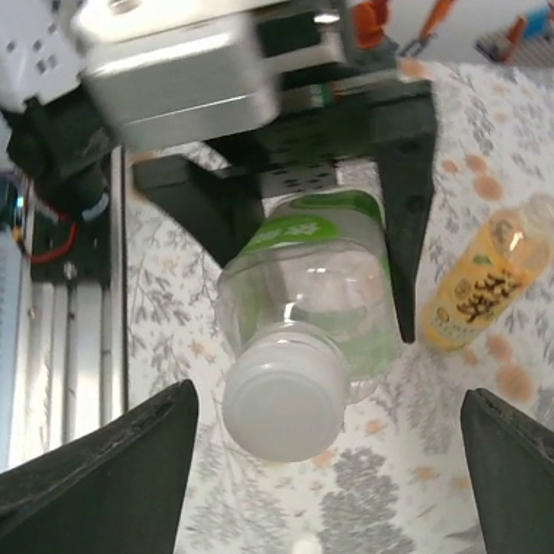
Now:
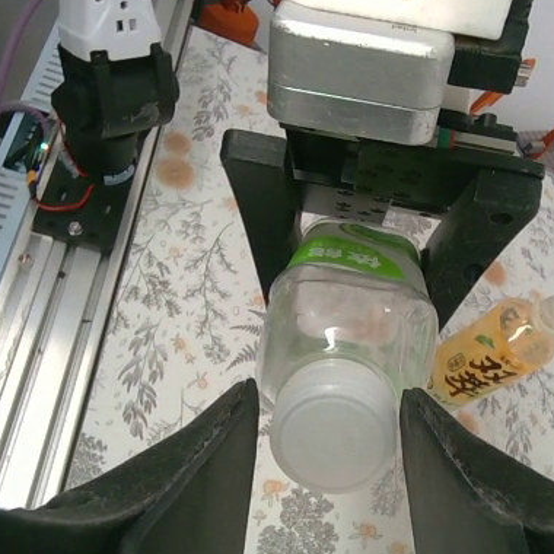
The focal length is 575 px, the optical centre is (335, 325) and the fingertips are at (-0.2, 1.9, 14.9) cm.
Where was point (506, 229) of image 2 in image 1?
[421, 156]
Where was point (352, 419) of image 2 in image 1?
[292, 390]
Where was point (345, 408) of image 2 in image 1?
[283, 382]
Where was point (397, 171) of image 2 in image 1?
[304, 139]
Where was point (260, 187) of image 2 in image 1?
[183, 201]
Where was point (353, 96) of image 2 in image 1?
[187, 106]
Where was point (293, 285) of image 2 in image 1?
[230, 279]
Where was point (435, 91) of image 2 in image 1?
[251, 72]
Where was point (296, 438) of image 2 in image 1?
[246, 419]
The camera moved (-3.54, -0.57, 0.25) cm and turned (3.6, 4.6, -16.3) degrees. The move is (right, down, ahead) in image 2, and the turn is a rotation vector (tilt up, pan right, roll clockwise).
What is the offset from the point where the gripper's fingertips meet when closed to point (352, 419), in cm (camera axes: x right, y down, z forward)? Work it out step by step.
Match in image 1: (292, 390)
Lens distortion: small
With the camera's turn undone = (292, 390) rotated by (-3.6, -4.6, 16.3) degrees = (223, 406)
Shift in x = 223 − 352 = -129 px
Pixels from centre = 223 − 335 = -112 px
Depth = (focal length × move right − pixels from centre × move ahead) / shift = (575 × (-3.54) − (-112) × 0.25) / (-129) = (-2035.5 − (-28)) / (-129) = -2007.5 / (-129) = 15.6 cm
Right of the camera = (x − centre x) × depth / focal length = (352 − 335) × 15.6 / 575 = 0.5 cm
Down from the camera = (y − centre y) × depth / focal length = (419 − 325) × 15.6 / 575 = 2.6 cm
From the fingertips = (right, down, depth) − fingertips = (0.5, 2.6, 15.6) − (-0.2, 1.9, 14.9) = (0.7, 0.7, 0.7) cm
If I closed now, would that point be between the fingertips? yes
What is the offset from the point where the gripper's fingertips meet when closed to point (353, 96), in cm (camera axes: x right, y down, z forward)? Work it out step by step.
Match in image 1: (187, 106)
Lens distortion: small
With the camera's turn undone = (187, 106) rotated by (-3.6, -4.6, 16.3) degrees = (204, 103)
Shift in x = 204 − 353 = -149 px
Pixels from centre = 204 − 335 = -131 px
Depth = (focal length × move right − pixels from centre × move ahead) / shift = (575 × (-3.54) − (-131) × 0.25) / (-149) = (-2035.5 − (-32.75)) / (-149) = -2002.75 / (-149) = 13.4 cm
Right of the camera = (x − centre x) × depth / focal length = (353 − 335) × 13.4 / 575 = 0.4 cm
Down from the camera = (y − centre y) × depth / focal length = (96 − 325) × 13.4 / 575 = -5.3 cm
From the fingertips = (right, down, depth) − fingertips = (0.4, -5.3, 13.4) − (-0.2, 1.9, 14.9) = (0.6, -7.2, -1.5) cm
If I closed now, would that point be between the fingertips? no
